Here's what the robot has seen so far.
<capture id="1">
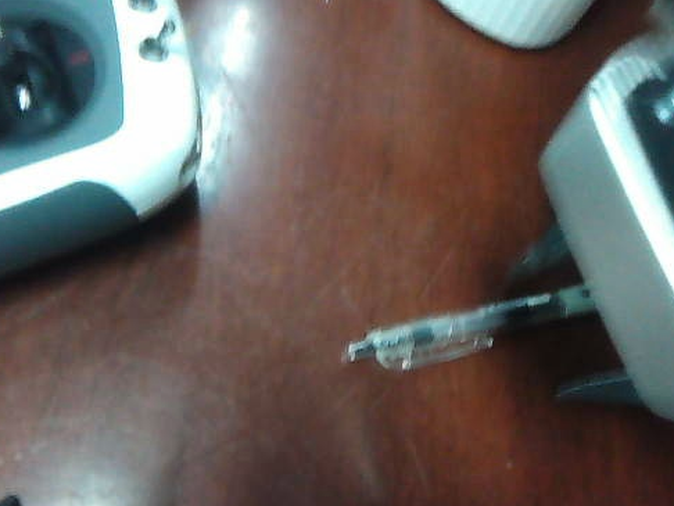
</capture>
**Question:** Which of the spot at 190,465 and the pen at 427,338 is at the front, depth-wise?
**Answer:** The spot at 190,465.

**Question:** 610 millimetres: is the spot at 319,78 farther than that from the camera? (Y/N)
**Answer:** N.

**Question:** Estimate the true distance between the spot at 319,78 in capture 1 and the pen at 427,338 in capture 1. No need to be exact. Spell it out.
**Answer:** One hundred twenty-five millimetres.

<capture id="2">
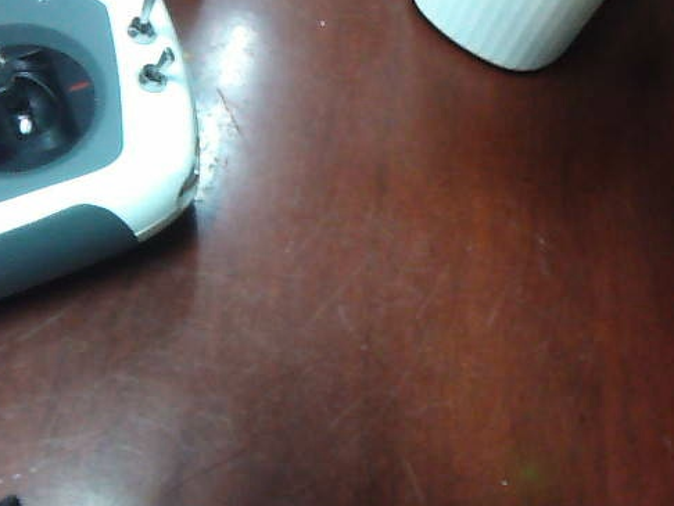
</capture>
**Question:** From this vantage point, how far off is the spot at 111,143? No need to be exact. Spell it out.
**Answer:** One hundred ninety-one millimetres.

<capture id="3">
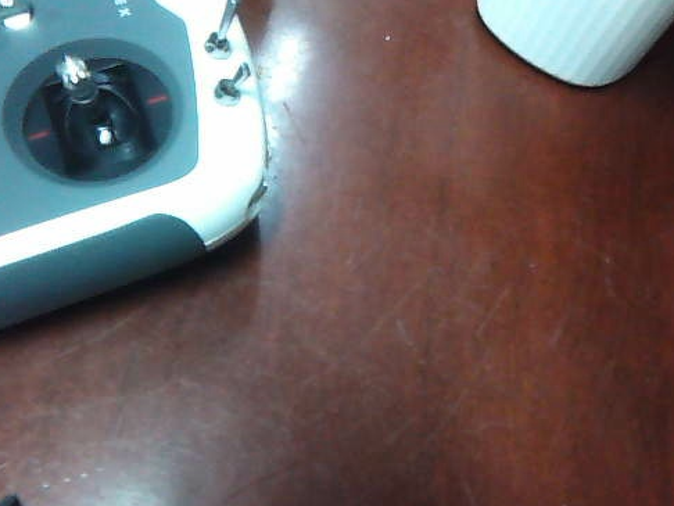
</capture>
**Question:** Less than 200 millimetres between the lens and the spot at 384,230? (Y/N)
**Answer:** N.

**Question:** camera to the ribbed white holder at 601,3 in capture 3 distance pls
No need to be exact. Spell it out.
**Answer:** Two hundred sixty-six millimetres.

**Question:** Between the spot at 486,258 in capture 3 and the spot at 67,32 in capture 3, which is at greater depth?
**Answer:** The spot at 486,258 in capture 3.

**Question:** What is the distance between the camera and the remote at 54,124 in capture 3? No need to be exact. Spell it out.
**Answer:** One hundred ninety-six millimetres.

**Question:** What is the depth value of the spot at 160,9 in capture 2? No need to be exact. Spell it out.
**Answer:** Two hundred fifteen millimetres.

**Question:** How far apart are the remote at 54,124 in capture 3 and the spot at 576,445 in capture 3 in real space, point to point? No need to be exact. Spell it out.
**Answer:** Two hundred nine millimetres.

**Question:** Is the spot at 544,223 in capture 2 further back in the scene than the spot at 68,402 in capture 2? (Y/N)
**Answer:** Y.

